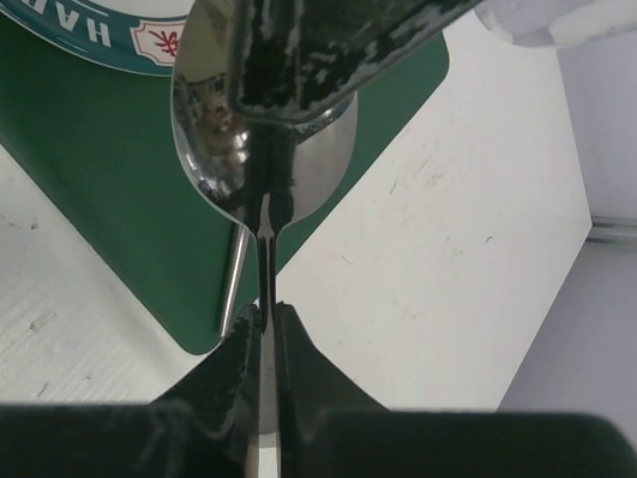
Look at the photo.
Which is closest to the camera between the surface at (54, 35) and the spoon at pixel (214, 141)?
spoon at pixel (214, 141)
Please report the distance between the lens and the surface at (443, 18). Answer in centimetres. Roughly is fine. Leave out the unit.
7
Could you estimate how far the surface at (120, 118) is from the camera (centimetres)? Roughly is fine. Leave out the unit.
23
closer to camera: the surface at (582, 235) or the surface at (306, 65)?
surface at (306, 65)
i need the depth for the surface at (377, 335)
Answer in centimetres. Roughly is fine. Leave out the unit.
39
